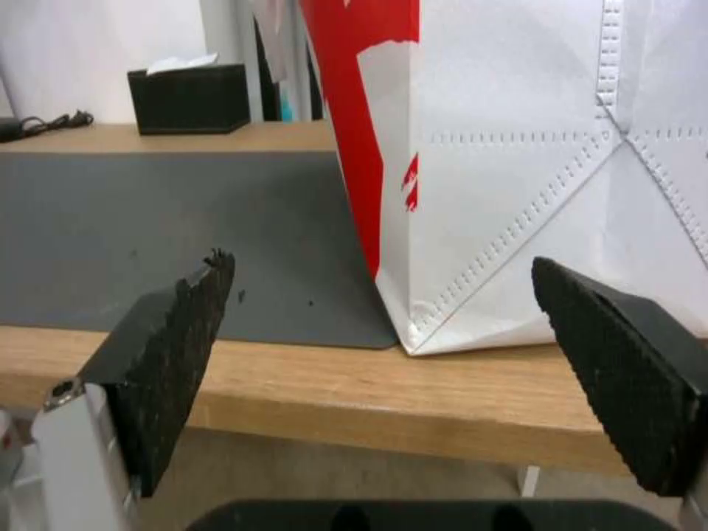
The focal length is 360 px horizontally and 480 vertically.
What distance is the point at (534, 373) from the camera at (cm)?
24.0cm
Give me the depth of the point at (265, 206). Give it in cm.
43.0cm
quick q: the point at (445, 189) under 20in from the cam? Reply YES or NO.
YES
